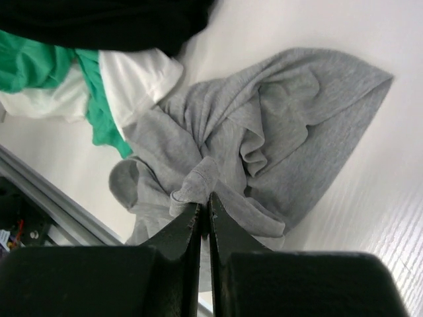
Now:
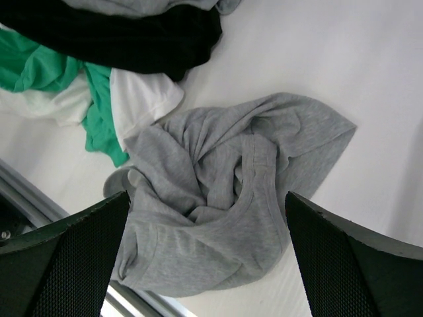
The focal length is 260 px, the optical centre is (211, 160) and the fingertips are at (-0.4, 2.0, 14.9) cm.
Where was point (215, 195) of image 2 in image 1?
[225, 179]
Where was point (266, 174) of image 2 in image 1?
[281, 149]
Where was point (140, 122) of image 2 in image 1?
[139, 107]
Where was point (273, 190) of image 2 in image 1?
[292, 167]
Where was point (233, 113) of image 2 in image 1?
[236, 82]
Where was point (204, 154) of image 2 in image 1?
[210, 133]
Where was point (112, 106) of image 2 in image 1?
[106, 94]
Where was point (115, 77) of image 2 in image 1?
[104, 61]
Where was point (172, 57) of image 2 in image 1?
[163, 27]
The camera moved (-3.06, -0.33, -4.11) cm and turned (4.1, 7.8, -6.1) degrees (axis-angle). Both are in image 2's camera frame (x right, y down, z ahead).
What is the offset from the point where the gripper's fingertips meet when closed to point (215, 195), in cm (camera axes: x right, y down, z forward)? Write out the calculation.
Same point in image 1: (225, 179)
Lens distortion: small
With the camera's turn undone = (225, 179) rotated by (-4.1, -7.8, 6.1) degrees = (186, 197)
Parallax in x = 186 - 215 = -29 px
Pixels from centre = 186 - 211 = -25 px
Depth = (focal length * move right - pixels from centre * move ahead) / parallax = (260 * (-3.06) - (-25) * (-4.11)) / (-29) = (-795.6 - 102.75) / (-29) = -898.35 / (-29) = 31.0 cm
Right of the camera = (x - centre x) * depth / focal length = (215 - 211) * 31.0 / 260 = 0.5 cm
Down from the camera = (y - centre y) * depth / focal length = (195 - 160) * 31.0 / 260 = 4.2 cm
Offset = (right, down, depth) - fingertips = (0.5, 4.2, 31.0) - (-0.4, 2.0, 14.9) = (0.9, 2.2, 16.1) cm
Between the fingers? no
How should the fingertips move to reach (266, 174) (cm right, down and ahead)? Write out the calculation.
Same point in image 1: (281, 149)
Lens distortion: small
With the camera's turn undone = (281, 149) rotated by (-4.1, -7.8, 6.1) degrees = (244, 173)
Parallax in x = 244 - 266 = -22 px
Pixels from centre = 244 - 211 = 33 px
Depth = (focal length * move right - pixels from centre * move ahead) / parallax = (260 * (-3.06) - 33 * (-4.11)) / (-22) = (-795.6 - (-135.63)) / (-22) = -659.97 / (-22) = 30.0 cm
Right of the camera = (x - centre x) * depth / focal length = (266 - 211) * 30.0 / 260 = 6.3 cm
Down from the camera = (y - centre y) * depth / focal length = (174 - 160) * 30.0 / 260 = 1.6 cm
Offset = (right, down, depth) - fingertips = (6.3, 1.6, 30.0) - (-0.4, 2.0, 14.9) = (6.7, -0.4, 15.1) cm
Between the fingers? no
